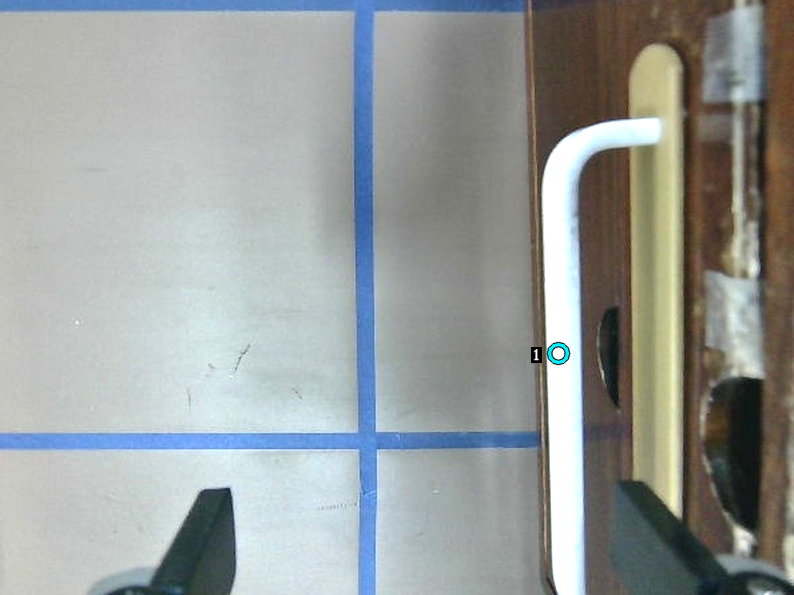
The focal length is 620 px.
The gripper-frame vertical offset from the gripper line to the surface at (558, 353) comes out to 3.0 cm up.
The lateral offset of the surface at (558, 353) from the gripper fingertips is 4.5 cm right.
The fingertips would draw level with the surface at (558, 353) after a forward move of 3.5 cm.
